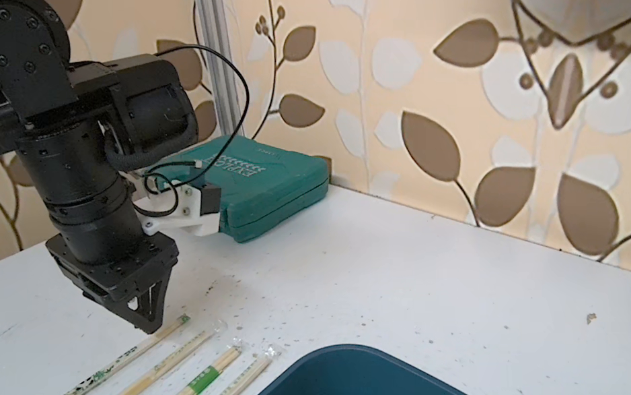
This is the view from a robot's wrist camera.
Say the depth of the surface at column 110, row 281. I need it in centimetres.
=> 36.6 cm
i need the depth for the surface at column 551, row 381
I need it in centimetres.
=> 37.0 cm
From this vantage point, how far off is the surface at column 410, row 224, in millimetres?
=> 639 mm
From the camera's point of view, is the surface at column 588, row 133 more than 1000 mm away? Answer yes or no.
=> No
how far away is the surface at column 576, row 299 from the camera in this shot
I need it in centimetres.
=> 46.4 cm
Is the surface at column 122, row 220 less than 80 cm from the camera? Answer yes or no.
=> Yes
